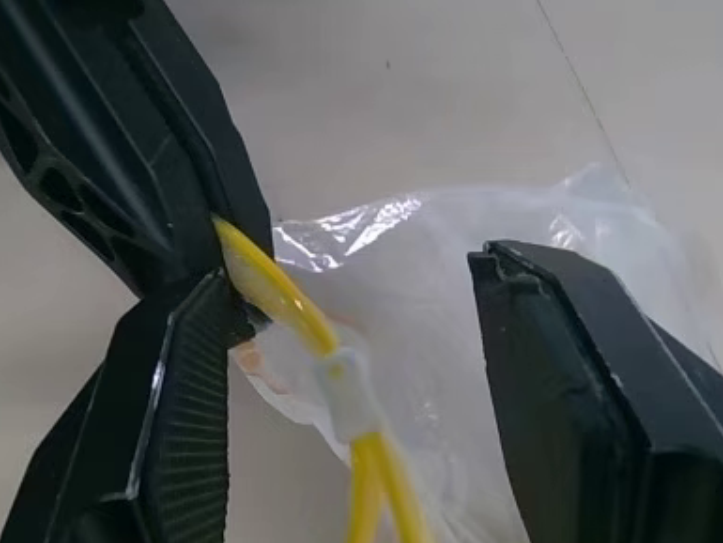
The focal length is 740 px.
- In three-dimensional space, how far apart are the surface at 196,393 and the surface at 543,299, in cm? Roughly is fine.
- 4 cm.
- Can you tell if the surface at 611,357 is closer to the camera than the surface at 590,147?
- Yes.
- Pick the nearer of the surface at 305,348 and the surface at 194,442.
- The surface at 194,442.
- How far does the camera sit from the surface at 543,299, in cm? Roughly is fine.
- 8 cm.
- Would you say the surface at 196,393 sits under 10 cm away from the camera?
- Yes.
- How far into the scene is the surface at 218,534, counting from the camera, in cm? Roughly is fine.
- 8 cm.
